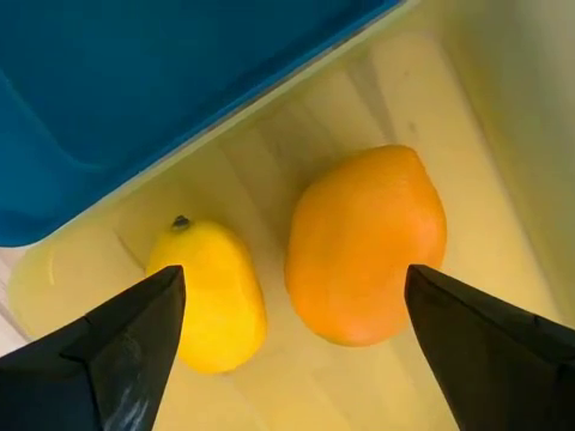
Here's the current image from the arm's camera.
Question: If a vertical line swept across the image from left to right, which would it hit last: the orange fruit seen at [363, 243] or the yellow lemon seen at [209, 291]?
Answer: The orange fruit.

Question: If the image were flipped only top to bottom, which side of the yellow lemon seen at [209, 291] would the orange fruit seen at [363, 243] be on, right or left?
Answer: Right.

